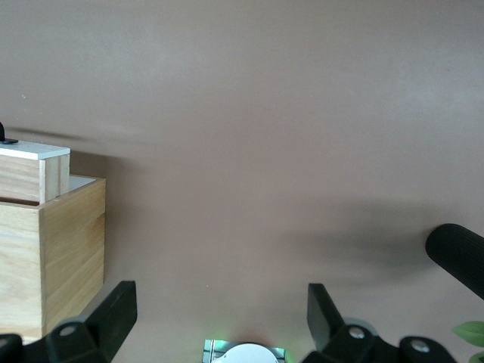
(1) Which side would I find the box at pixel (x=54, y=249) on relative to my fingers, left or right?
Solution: It's left for the box at pixel (x=54, y=249).
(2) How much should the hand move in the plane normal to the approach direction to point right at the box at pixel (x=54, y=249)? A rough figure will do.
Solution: The gripper should go 28 centimeters to the left and 8 centimeters down.
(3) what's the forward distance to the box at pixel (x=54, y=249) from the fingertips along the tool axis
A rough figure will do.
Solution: It's 28 centimeters.
